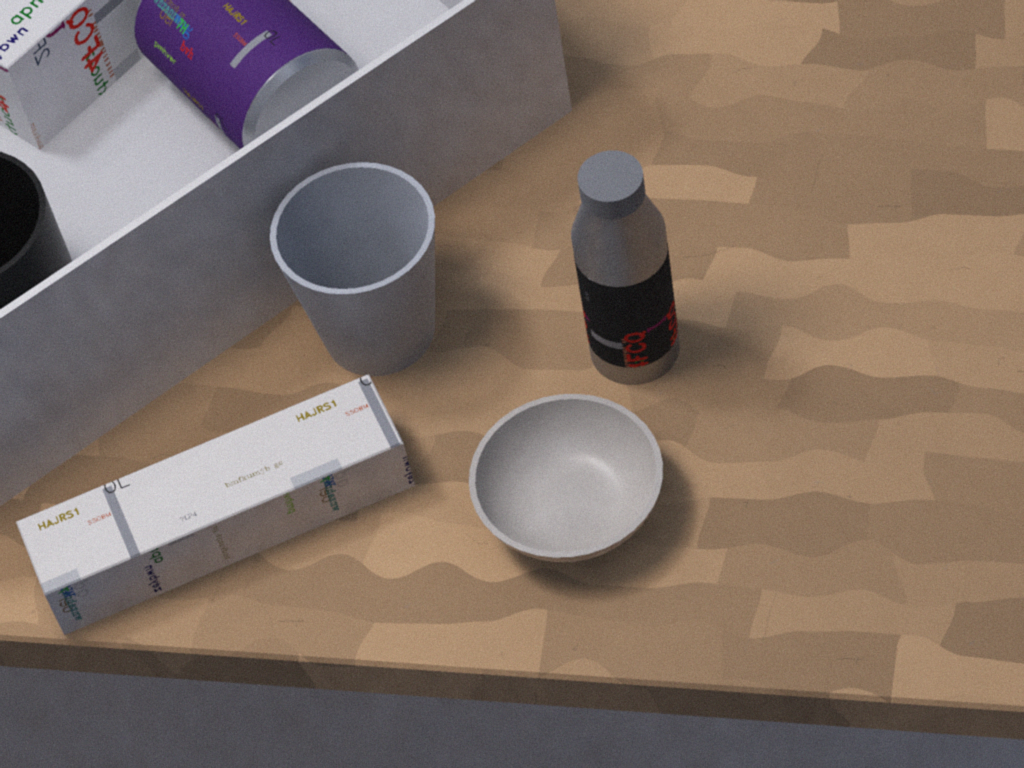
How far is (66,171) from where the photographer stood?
1.50 meters

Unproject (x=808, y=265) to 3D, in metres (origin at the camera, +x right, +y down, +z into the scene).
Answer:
(0.148, -0.059, 1.410)

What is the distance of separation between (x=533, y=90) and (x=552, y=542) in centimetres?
25.8

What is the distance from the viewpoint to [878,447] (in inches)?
52.88

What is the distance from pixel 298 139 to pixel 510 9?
13.0cm

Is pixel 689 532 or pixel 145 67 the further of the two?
pixel 145 67

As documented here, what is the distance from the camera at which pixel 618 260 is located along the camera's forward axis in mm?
1302

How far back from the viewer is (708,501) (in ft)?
4.39

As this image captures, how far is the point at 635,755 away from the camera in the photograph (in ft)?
7.38

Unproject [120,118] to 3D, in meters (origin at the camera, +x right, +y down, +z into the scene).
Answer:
(-0.210, -0.143, 1.517)

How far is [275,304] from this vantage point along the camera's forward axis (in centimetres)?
142.6

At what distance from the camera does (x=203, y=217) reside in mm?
1346

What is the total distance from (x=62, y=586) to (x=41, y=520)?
39 millimetres

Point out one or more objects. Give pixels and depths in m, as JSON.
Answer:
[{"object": "cup", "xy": [356, 249], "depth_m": 1.410}, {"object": "can", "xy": [241, 59], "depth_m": 1.435}]

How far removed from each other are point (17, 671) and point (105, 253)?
1.11m

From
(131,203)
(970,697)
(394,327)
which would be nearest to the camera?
(970,697)

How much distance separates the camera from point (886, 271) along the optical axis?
140.2 cm

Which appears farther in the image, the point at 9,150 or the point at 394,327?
the point at 9,150
